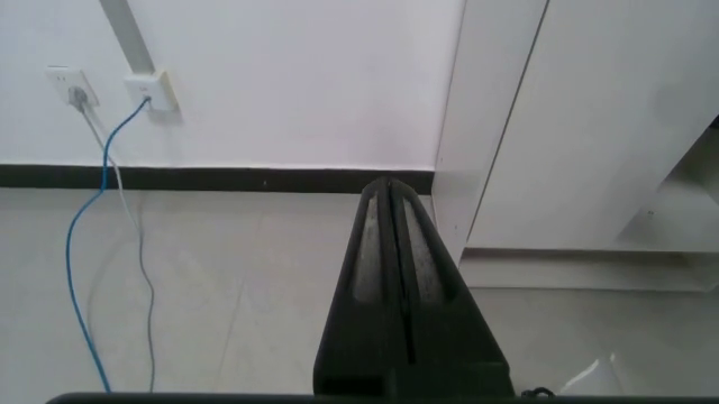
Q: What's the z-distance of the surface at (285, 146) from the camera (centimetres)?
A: 72.2 centimetres
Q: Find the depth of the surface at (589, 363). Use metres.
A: 0.590 metres
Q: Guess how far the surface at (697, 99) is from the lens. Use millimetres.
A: 389 millimetres
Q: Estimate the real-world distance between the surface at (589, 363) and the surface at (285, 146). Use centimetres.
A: 65.1 centimetres
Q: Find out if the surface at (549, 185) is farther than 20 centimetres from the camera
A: Yes
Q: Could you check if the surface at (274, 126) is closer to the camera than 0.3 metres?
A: No
